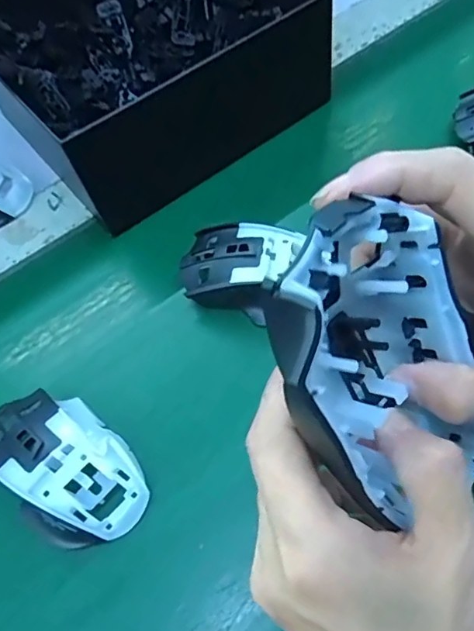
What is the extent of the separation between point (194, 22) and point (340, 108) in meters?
0.144

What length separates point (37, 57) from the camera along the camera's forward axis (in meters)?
0.463

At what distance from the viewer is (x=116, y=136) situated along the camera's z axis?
37.9cm

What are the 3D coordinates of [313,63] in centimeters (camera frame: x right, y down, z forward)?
(6.9, -19.2, 44.9)

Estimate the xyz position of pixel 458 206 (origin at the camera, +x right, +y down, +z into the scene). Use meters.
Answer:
(0.068, -0.030, 0.152)

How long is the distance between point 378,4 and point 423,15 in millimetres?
45

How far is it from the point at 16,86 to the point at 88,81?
0.180 ft

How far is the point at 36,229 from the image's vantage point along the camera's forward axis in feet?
1.473

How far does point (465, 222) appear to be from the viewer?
0.505 feet

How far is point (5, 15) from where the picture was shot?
457 millimetres

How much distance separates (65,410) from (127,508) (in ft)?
0.242

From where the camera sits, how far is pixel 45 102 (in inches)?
16.98

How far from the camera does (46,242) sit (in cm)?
44.0

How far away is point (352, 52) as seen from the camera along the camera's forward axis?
20.22 inches

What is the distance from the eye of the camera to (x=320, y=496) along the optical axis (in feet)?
0.457

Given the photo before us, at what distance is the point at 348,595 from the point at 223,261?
268 millimetres

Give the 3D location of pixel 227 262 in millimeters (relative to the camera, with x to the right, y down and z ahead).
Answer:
(-1, -30, 366)
